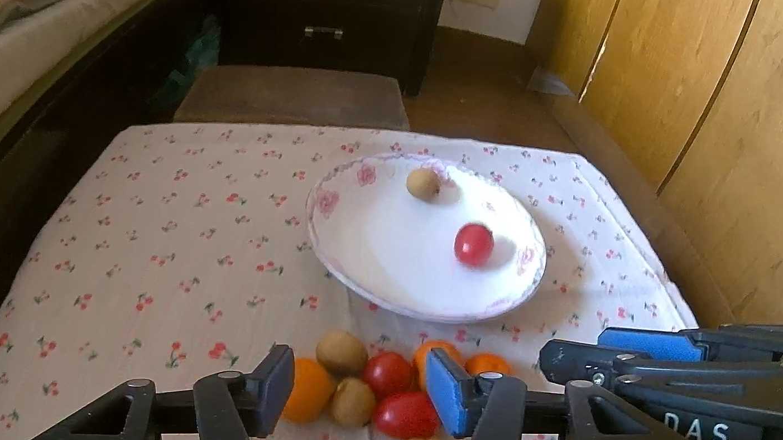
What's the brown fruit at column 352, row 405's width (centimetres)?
2.3 centimeters

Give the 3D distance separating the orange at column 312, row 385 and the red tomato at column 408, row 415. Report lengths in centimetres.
5.3 centimeters

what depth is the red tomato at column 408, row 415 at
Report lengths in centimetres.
21.0 centimeters

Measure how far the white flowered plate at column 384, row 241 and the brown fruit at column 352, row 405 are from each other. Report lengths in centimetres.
14.6 centimeters

